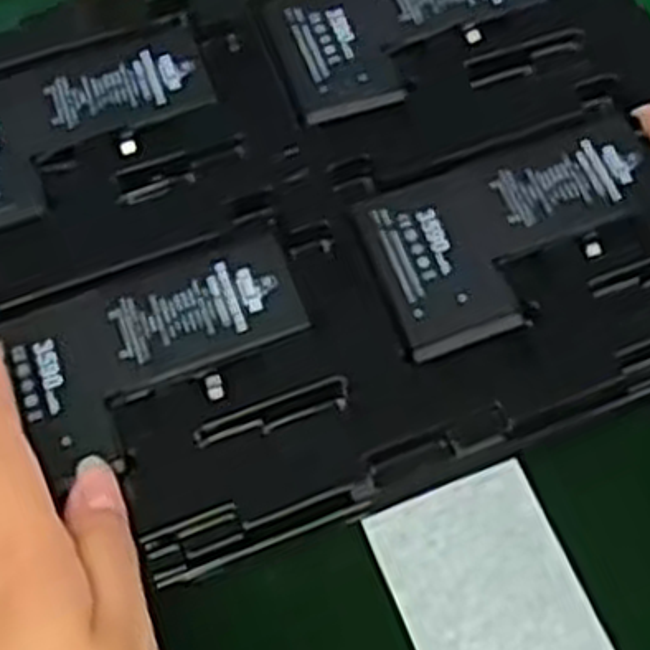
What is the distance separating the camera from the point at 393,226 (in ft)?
1.272

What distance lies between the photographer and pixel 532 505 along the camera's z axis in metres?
0.358

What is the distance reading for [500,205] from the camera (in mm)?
390

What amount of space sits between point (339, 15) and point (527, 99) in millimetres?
79

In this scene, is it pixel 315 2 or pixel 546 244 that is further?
pixel 315 2

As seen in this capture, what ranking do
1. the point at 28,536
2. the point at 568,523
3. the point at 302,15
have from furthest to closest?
1. the point at 302,15
2. the point at 568,523
3. the point at 28,536

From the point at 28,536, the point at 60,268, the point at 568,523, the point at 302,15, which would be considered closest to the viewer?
the point at 28,536

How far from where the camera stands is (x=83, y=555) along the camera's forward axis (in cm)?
31.9

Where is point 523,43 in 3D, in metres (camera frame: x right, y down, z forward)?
(0.072, -0.102, 0.423)

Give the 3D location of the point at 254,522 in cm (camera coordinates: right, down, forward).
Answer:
(-1.9, 5.5, 34.3)

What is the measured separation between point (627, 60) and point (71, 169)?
0.197 m

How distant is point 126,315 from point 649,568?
0.175 meters

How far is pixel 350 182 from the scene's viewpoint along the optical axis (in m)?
0.397

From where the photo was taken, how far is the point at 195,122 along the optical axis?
0.414 m

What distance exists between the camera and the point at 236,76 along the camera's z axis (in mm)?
423

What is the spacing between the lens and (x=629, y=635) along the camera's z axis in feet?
1.110

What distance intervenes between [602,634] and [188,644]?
0.114m

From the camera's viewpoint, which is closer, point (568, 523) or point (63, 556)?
point (63, 556)

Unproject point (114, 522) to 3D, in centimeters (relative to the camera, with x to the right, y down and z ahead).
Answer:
(-5.7, 5.3, 33.4)

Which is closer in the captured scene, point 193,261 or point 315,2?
point 193,261

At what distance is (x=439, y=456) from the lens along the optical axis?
35.2cm

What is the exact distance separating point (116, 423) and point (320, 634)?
85 millimetres

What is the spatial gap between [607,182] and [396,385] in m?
0.103
